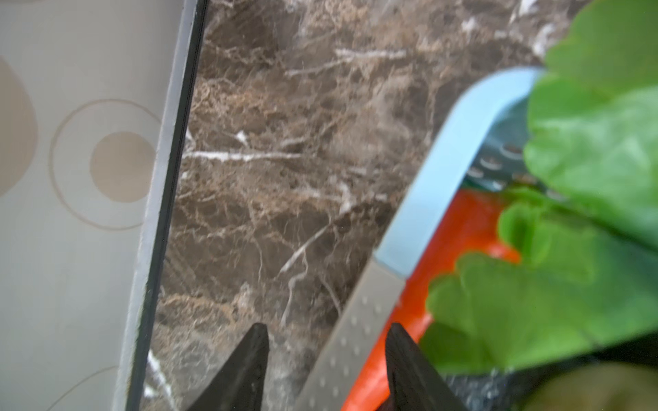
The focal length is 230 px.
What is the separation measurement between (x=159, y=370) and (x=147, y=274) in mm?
94

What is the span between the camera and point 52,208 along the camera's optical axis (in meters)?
0.158

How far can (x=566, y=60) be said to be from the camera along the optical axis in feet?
0.207

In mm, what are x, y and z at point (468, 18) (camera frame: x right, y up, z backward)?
(92, 112, -147)

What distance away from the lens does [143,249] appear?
0.737 feet

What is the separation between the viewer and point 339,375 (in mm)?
70

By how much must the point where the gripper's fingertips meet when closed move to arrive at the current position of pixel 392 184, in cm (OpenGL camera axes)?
(4.4, 6.4, -5.3)

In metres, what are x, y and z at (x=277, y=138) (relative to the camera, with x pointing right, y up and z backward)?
(-0.035, 0.045, -0.163)

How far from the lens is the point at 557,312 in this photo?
61 millimetres

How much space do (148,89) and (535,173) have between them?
28.1cm

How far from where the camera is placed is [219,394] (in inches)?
2.37

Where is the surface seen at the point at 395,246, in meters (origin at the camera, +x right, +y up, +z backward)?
(0.020, -0.011, -0.066)

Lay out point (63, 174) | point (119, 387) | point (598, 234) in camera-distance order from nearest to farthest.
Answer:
point (598, 234) < point (63, 174) < point (119, 387)

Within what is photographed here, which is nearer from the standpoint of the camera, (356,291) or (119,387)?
(356,291)

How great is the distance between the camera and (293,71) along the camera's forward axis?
16.4cm

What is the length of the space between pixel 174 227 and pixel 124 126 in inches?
3.91

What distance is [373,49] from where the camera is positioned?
15.6 centimetres

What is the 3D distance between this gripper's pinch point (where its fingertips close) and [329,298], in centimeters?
5.6

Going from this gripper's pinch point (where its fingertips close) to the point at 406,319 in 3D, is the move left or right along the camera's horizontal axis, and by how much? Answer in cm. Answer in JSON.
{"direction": "right", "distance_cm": 3.8}

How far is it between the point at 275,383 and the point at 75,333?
16.7 centimetres

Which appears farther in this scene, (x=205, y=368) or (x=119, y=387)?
(x=119, y=387)

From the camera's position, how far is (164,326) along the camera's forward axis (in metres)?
0.170

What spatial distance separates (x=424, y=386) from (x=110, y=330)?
271mm

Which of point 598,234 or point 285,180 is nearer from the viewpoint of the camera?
point 598,234

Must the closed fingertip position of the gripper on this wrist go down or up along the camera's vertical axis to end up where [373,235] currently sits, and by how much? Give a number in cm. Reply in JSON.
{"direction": "up", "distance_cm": 3.3}

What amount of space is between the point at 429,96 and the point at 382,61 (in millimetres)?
38

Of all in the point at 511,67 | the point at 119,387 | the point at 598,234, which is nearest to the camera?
the point at 598,234
